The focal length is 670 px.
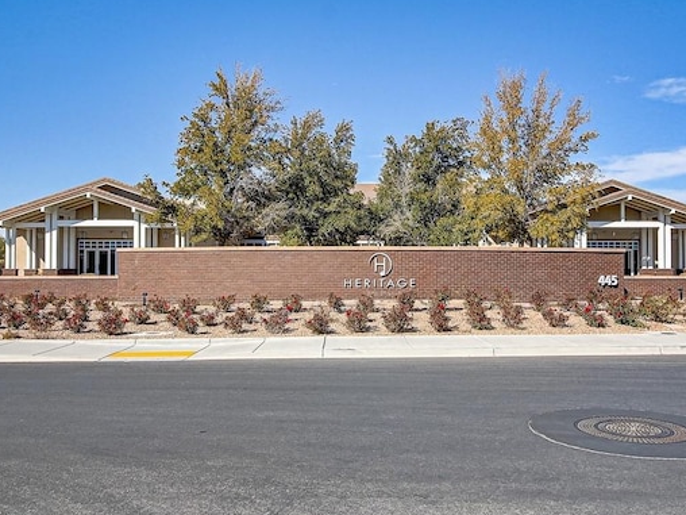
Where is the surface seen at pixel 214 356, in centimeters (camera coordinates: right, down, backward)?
(-247, 189, -1296)

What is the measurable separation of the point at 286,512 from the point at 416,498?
94 cm

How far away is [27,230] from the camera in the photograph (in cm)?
3894

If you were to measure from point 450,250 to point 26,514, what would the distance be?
18760mm

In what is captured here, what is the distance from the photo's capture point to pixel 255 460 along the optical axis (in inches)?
228

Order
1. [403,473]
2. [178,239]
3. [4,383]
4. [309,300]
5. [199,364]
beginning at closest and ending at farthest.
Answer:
1. [403,473]
2. [4,383]
3. [199,364]
4. [309,300]
5. [178,239]

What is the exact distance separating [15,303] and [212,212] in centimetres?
865

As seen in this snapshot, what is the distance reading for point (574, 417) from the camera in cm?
723

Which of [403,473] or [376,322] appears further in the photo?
[376,322]

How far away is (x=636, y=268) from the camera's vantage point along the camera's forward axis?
3741cm

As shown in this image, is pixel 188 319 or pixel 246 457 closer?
pixel 246 457

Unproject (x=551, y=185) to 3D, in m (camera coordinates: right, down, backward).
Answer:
(8.75, -3.00, -27.73)

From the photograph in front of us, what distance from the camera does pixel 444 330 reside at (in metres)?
16.1

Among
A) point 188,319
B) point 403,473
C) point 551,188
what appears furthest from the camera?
point 551,188

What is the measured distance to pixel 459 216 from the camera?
3019 cm

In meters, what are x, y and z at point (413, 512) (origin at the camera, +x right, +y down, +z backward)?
(0.48, 1.73, -4.53)

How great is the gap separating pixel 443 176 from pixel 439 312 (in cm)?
1695

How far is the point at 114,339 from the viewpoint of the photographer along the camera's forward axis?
1532cm

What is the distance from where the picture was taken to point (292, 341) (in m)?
14.6

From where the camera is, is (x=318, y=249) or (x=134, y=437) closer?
(x=134, y=437)

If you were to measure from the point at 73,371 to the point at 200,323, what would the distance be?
20.3 feet

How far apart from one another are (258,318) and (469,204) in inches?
492

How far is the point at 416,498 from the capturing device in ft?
15.8
